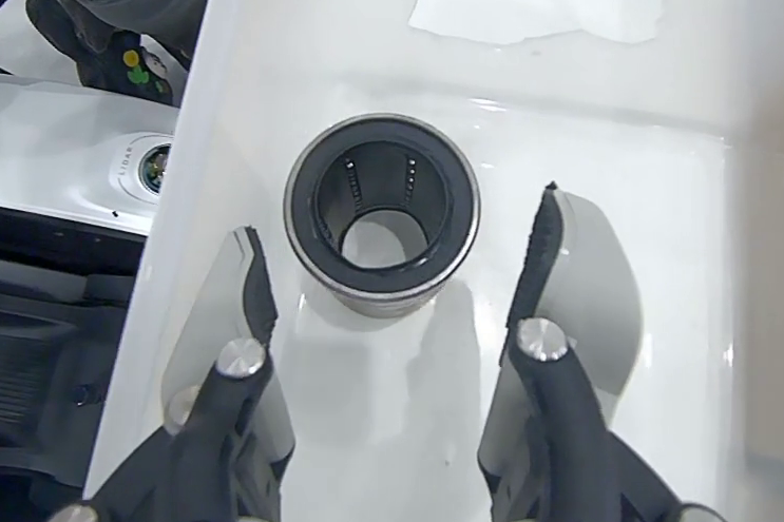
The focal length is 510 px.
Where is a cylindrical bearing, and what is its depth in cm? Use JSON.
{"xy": [388, 161], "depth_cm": 16.1}
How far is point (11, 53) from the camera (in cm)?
74.6
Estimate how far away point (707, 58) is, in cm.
17.1
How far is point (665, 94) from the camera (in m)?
0.195
